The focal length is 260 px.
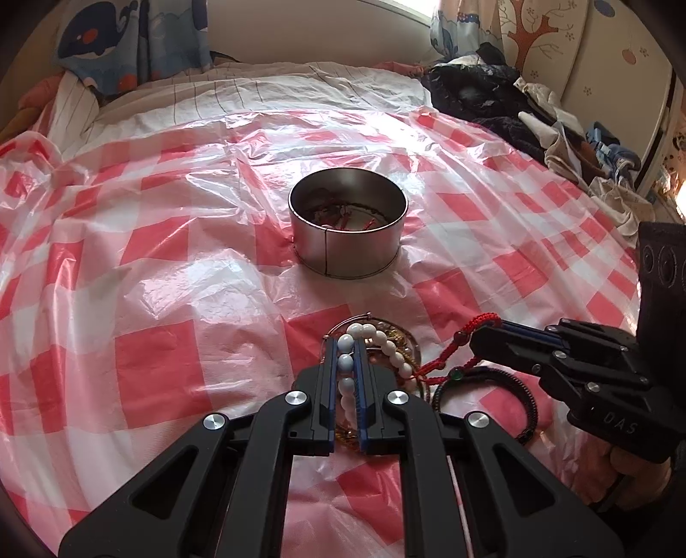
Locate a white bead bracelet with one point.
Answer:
(388, 343)

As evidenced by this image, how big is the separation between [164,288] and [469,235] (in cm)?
28.4

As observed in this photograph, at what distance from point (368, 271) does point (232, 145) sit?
26.9 cm

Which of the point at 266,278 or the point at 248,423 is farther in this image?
the point at 266,278

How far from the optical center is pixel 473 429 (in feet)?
0.198

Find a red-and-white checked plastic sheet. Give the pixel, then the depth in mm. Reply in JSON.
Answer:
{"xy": [150, 257], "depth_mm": 154}

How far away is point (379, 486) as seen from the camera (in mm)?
112

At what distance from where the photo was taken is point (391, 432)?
0.068 meters

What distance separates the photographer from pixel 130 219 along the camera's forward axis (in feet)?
0.585

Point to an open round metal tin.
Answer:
(347, 231)

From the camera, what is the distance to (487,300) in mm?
212

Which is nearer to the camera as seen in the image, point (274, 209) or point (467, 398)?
point (467, 398)

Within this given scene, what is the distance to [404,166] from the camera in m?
0.339

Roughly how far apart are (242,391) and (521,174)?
587 millimetres

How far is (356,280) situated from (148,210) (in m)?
0.201

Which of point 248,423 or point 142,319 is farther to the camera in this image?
point 142,319

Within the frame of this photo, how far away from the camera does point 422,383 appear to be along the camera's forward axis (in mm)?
153

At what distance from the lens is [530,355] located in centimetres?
10.1

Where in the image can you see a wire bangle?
[368,319]

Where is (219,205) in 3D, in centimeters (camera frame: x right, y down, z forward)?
(-10.9, -6.6, 21.3)

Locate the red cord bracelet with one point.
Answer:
[446, 351]

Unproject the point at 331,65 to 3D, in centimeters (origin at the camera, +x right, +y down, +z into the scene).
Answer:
(-3.3, -75.7, 70.8)
